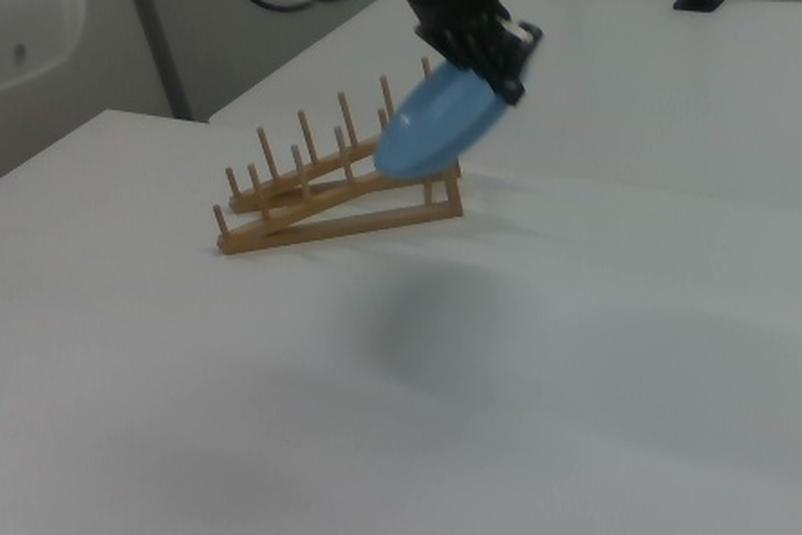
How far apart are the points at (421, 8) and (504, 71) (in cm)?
11.1
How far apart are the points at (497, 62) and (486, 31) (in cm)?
4.5
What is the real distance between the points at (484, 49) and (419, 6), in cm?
7.6
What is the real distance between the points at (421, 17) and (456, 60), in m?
0.091
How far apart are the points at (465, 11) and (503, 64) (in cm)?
9.4
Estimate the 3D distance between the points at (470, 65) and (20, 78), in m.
0.453
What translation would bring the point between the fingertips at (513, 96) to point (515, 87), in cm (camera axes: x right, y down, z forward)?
0.2, -0.5, -2.6
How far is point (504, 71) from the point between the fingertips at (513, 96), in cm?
5.1
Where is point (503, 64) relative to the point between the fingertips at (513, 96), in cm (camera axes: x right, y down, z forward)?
-0.8, -2.3, -4.6
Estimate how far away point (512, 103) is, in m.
0.996
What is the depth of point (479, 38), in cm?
91.8
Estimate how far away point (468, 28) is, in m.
0.920
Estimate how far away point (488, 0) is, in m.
0.887
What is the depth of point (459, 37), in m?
0.937
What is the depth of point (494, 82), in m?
0.983
